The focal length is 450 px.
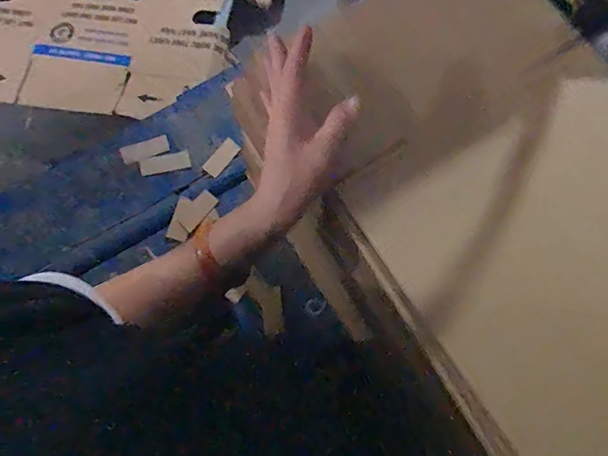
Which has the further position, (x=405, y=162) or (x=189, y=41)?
(x=189, y=41)

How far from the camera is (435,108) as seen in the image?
40.3cm

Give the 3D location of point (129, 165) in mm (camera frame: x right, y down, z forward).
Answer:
(-318, -115, 862)

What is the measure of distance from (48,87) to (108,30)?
224mm

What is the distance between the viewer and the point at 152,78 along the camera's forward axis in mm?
1305

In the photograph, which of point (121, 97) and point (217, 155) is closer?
point (217, 155)

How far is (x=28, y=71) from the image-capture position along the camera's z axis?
126.3 cm

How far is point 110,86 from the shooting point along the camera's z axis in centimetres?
128.7

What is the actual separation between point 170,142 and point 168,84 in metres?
0.557

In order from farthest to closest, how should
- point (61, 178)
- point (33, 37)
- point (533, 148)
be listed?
point (33, 37) → point (61, 178) → point (533, 148)

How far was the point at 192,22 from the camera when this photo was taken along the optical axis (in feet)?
4.352

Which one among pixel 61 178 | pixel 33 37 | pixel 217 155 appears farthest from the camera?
pixel 33 37

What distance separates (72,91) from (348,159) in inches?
45.03

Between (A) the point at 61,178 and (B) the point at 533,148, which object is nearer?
(B) the point at 533,148

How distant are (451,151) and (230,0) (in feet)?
3.778

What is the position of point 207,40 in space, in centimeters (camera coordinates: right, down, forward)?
(-27.0, -53.5, 132.0)

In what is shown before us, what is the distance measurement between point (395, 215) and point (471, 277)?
0.082 metres

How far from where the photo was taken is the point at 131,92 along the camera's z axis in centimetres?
130.1

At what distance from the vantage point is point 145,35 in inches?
51.83

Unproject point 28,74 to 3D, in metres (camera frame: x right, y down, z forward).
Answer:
(-0.724, -0.409, 1.265)

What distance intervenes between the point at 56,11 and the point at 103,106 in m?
0.268

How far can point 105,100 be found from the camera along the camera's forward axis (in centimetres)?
129.5

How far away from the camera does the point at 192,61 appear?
4.342ft
